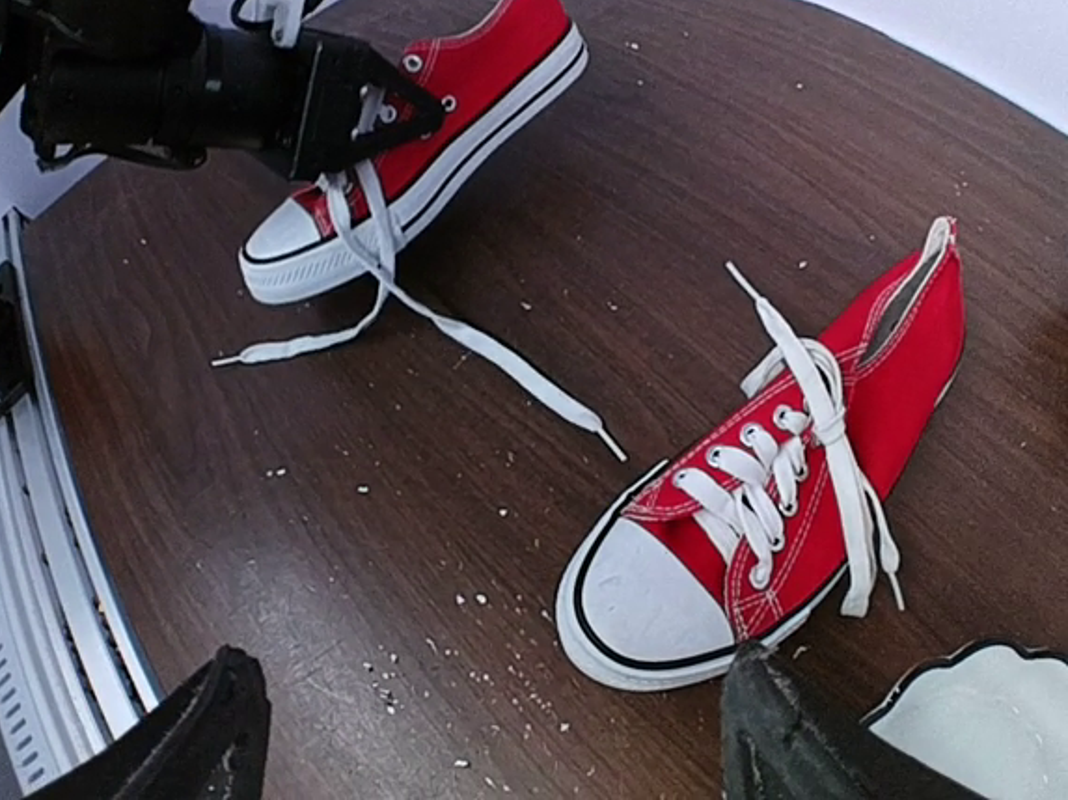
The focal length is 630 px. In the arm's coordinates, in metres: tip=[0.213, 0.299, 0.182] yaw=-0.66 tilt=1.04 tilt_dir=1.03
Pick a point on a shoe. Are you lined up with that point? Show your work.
Shoe: pixel (735, 537)
Spot straight below the gripper: (576, 714)
Error right in the image ≈ 0.067 m
Error up in the image ≈ 0.059 m
Image right, in the arm's axes = (cos(yaw), sin(yaw)) = (cos(-0.66), sin(-0.66)) = (0.790, -0.613)
Image up, in the arm's axes = (-sin(yaw), cos(yaw)) = (0.613, 0.790)
Move = error right × image right + error up × image up = 0.067 × (0.790, -0.613) + 0.059 × (0.613, 0.790) = (0.089, 0.006) m
Target = tip + move = (0.213, 0.299) + (0.089, 0.006) = (0.302, 0.305) m
Length of the move = √(0.089² + 0.006²) = 0.089 m
Lined up (within 0.02 m)? 0.089 ≥ 0.02, so no
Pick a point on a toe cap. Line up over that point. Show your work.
Toe cap: pixel (647, 612)
Spot straight below the gripper: (576, 714)
Error right in the image ≈ 0.031 m
Error up in the image ≈ 0.034 m
Image right, in the arm's axes = (cos(yaw), sin(yaw)) = (cos(-0.66), sin(-0.66)) = (0.790, -0.613)
Image up, in the arm's axes = (-sin(yaw), cos(yaw)) = (0.613, 0.790)
Move = error right × image right + error up × image up = 0.031 × (0.790, -0.613) + 0.034 × (0.613, 0.790) = (0.045, 0.008) m
Target = tip + move = (0.213, 0.299) + (0.045, 0.008) = (0.258, 0.307) m
Length of the move = √(0.045² + 0.008²) = 0.046 m
Lined up before the move (within 0.02 m)? 0.046 ≥ 0.02, so no
